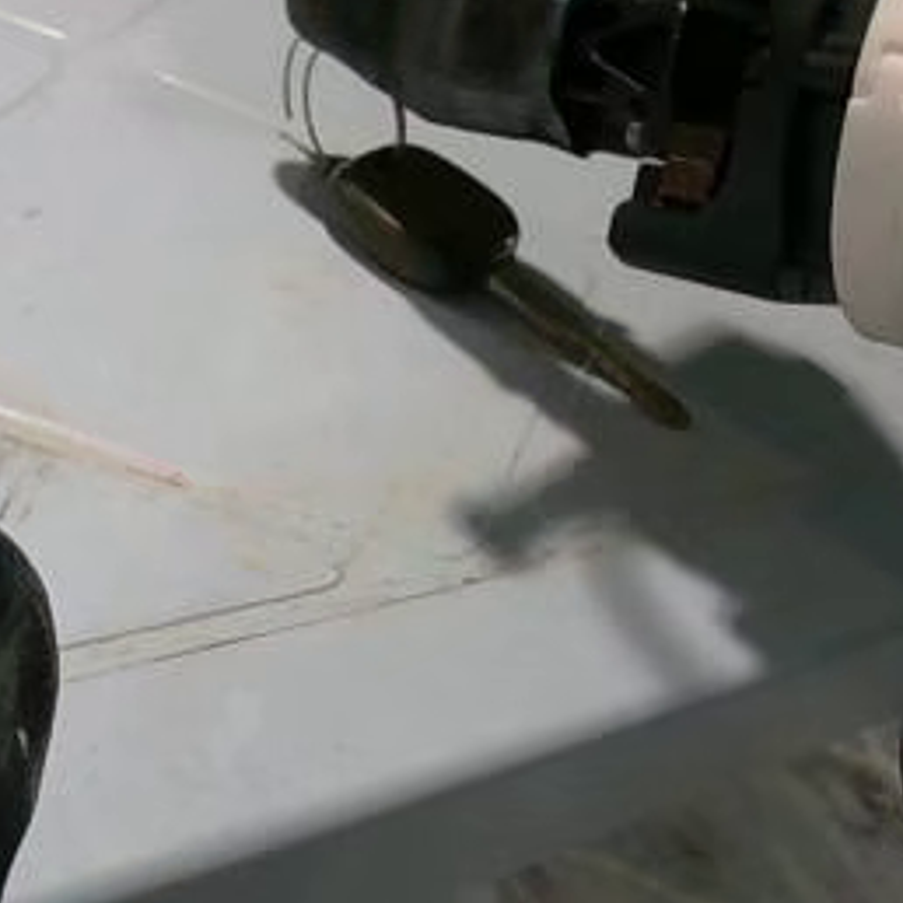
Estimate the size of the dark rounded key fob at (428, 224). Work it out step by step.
Actual size ≈ 3.3 cm
Edge pixels: (340, 165), (494, 268)
Apparent size = √((494 − 340)² + (268 − 165)²) = 185 px
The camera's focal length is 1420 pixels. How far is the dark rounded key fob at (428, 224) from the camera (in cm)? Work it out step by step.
Depth = focal length × actual size / apparent size = 1420 × 3.3 / 185 = 25.3 cm
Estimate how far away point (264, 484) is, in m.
0.20
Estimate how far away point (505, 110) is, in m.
0.21
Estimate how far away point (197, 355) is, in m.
0.22
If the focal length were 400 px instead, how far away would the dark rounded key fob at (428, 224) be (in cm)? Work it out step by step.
Depth = focal length × actual size / apparent size = 400 × 3.3 / 185 = 7.1 cm
